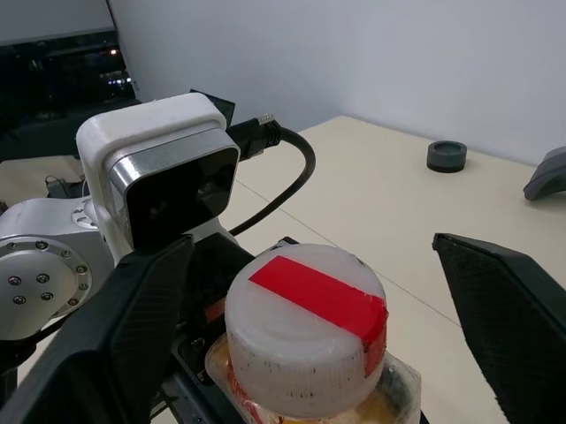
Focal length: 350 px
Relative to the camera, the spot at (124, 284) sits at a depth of 2.7 in.
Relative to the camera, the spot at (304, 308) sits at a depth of 3.3 in.
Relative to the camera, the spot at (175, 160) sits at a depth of 4.1 in.
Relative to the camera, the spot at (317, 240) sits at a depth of 17.3 in.
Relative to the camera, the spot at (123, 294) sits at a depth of 2.6 in.
